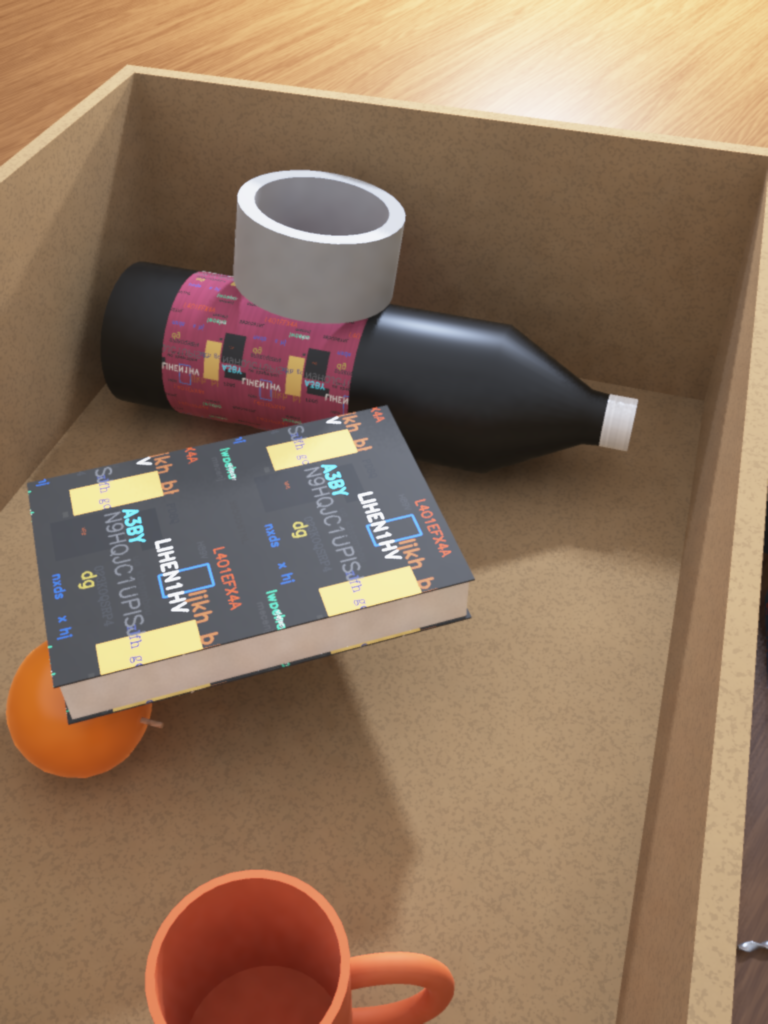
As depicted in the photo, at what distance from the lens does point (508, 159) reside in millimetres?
620

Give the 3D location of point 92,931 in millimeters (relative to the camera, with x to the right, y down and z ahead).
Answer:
(-119, 172, 434)

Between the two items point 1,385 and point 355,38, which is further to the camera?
point 355,38

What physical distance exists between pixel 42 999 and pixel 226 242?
0.48 m

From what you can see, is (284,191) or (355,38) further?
(355,38)

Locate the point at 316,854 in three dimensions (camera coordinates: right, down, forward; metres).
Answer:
(-0.029, 0.148, 0.459)

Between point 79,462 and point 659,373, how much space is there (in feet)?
1.22

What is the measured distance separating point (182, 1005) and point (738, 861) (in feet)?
0.72

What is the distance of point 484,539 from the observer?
0.60 m

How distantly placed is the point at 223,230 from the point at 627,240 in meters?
0.27

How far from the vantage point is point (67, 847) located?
0.46m

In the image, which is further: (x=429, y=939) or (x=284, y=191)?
(x=284, y=191)

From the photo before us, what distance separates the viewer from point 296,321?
60.4 centimetres

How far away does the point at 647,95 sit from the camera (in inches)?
41.30

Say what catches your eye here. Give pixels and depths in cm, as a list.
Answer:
- mug (276,961): 41.7 cm

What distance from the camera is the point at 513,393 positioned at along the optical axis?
0.58m

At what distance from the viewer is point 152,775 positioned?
1.598 feet

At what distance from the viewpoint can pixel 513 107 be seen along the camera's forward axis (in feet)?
3.37
